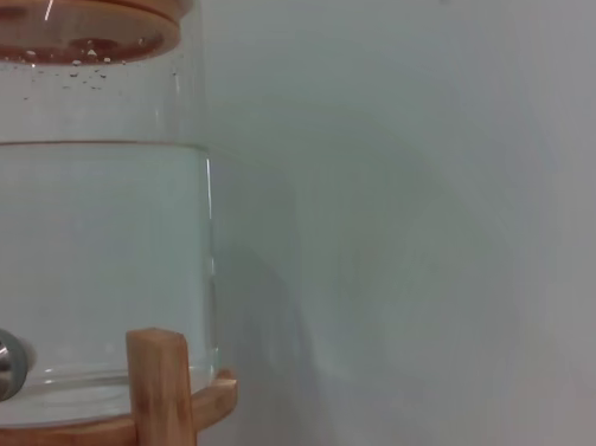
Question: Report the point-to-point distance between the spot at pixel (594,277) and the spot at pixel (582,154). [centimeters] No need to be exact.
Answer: 7 centimetres.

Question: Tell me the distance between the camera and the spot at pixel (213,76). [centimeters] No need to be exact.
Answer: 50 centimetres.

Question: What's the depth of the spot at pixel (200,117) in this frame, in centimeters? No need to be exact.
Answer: 38 centimetres.

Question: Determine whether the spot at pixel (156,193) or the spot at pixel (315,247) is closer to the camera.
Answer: The spot at pixel (156,193).

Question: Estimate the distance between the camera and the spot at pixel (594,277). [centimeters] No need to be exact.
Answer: 38 centimetres.

